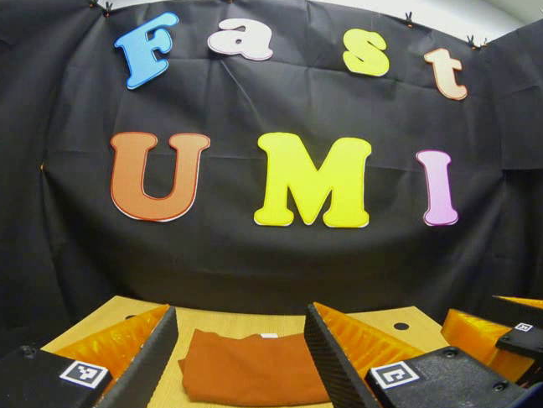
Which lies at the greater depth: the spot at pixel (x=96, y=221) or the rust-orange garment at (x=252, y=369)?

spot at pixel (x=96, y=221)

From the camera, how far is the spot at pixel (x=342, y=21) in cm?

77.9

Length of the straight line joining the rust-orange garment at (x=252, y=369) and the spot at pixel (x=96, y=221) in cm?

65.2

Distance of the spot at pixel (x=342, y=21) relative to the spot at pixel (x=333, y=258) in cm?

97.5

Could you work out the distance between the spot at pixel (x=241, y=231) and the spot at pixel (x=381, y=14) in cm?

111.9

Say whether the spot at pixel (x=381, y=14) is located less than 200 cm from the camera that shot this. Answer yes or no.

Yes

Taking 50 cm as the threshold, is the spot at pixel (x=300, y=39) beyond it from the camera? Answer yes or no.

Yes

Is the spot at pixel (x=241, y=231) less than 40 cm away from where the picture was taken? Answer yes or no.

No

